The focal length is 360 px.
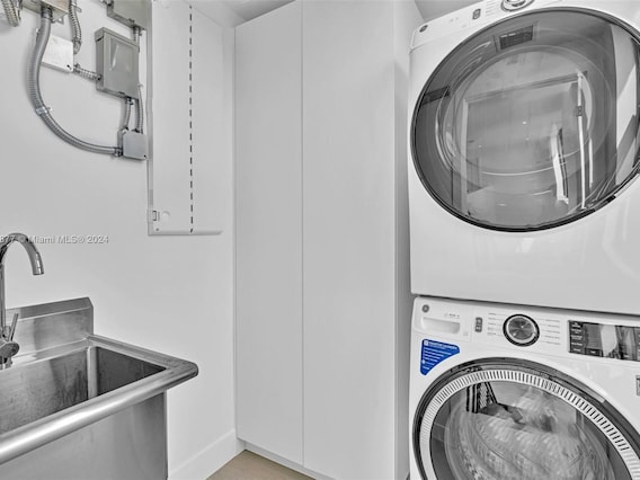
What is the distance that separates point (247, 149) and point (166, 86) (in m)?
0.49

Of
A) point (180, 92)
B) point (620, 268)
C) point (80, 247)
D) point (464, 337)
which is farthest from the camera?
point (180, 92)

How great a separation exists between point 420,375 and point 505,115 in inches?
35.9

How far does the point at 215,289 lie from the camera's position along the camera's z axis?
1.93 meters

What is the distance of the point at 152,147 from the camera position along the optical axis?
158 cm

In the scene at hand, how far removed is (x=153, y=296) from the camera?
64.2 inches

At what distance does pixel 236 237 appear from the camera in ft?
6.64

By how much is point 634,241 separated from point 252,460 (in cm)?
199

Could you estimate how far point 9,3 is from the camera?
3.68 ft

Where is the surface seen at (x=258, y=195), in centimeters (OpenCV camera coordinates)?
(-33, -24, 192)

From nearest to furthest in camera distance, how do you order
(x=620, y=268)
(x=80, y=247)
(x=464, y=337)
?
(x=620, y=268) < (x=464, y=337) < (x=80, y=247)

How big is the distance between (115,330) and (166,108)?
100 centimetres

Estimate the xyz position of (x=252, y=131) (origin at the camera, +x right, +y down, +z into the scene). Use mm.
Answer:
(-361, -588, 1938)

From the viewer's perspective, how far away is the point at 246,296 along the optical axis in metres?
1.98

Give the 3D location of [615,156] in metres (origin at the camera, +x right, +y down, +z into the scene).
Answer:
(0.84, -0.24, 1.00)

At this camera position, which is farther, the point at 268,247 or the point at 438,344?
the point at 268,247

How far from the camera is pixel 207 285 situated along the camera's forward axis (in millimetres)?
1888

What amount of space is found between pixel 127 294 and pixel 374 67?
56.2 inches

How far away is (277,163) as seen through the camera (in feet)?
6.02

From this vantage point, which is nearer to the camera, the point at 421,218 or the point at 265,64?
the point at 421,218

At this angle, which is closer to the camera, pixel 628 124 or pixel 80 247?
pixel 628 124

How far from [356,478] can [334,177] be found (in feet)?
4.44

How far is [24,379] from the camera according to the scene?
111cm
